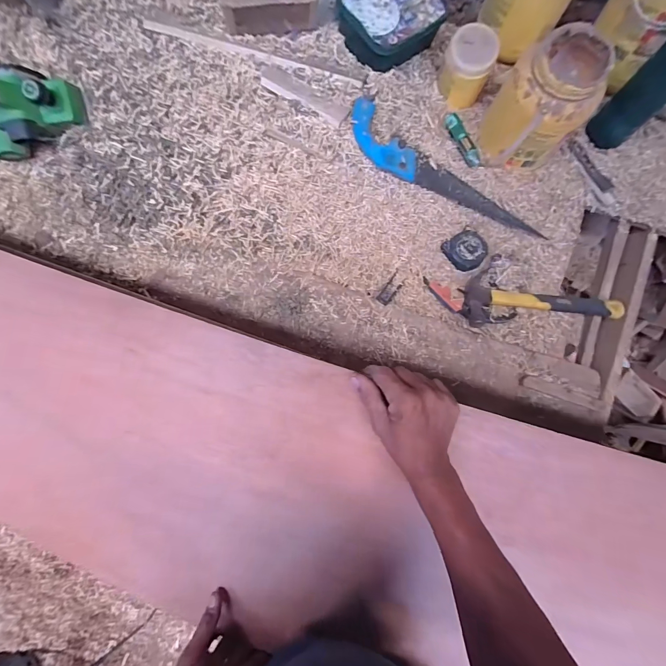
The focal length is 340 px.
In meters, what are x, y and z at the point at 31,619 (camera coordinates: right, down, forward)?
(-1.073, 1.020, 1.208)

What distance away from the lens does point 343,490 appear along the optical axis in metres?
0.476

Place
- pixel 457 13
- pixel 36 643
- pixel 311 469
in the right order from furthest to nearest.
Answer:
pixel 36 643
pixel 457 13
pixel 311 469

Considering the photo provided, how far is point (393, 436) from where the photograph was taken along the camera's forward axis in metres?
0.395

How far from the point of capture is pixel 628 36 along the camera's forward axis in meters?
0.678

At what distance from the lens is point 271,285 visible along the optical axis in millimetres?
700

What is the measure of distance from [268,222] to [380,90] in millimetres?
356

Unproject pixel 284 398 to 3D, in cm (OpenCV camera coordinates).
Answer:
(-6.5, 8.8, 45.8)

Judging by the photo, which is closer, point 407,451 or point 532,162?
point 407,451

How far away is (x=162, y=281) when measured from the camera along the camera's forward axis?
0.694m

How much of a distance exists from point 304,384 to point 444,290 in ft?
1.300

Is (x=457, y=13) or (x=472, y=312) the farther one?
(x=457, y=13)

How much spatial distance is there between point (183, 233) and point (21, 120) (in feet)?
1.205

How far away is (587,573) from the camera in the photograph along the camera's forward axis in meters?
0.503

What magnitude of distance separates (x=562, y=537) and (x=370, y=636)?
0.326 m

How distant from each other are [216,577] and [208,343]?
1.177 feet

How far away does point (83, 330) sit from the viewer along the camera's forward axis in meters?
0.498

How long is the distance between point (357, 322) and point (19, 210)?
2.543ft

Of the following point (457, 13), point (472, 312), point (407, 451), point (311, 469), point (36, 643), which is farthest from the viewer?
point (36, 643)

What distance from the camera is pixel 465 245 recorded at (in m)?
0.698

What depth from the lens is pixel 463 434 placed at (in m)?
0.461

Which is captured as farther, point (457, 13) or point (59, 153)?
point (457, 13)

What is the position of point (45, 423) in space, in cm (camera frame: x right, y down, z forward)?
(-47.6, 15.0, 56.2)
